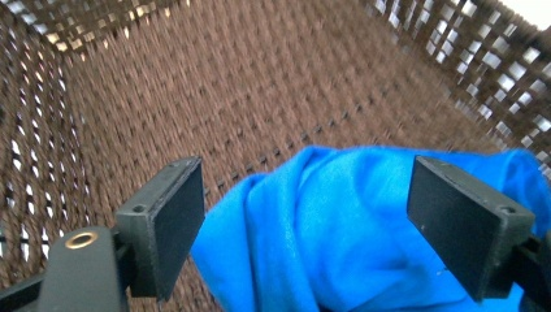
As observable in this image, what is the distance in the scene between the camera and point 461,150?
17.2cm

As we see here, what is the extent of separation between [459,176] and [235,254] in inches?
3.32

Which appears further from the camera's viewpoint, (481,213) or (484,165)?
(484,165)

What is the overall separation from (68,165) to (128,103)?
0.063 m

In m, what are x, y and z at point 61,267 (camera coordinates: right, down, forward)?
(-0.040, 0.020, 0.052)

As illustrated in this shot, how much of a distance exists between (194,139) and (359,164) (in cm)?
12.6

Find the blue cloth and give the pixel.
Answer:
(325, 234)

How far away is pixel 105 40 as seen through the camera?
0.256m

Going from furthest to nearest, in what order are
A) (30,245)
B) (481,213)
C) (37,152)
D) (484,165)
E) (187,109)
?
(187,109) → (37,152) → (30,245) → (484,165) → (481,213)

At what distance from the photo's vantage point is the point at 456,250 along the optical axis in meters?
0.073

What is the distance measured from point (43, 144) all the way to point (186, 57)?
0.118 metres

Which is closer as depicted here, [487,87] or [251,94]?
[487,87]

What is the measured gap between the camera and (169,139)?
20.8 centimetres

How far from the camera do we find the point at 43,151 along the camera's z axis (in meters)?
0.178

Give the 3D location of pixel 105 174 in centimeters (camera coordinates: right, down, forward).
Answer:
(-12.5, 1.4, 20.7)

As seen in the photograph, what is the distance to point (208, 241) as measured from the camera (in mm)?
115

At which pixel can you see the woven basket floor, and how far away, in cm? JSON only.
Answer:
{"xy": [228, 85], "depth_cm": 21.6}

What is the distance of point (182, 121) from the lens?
212 millimetres

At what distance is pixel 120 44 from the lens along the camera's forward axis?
25.0cm
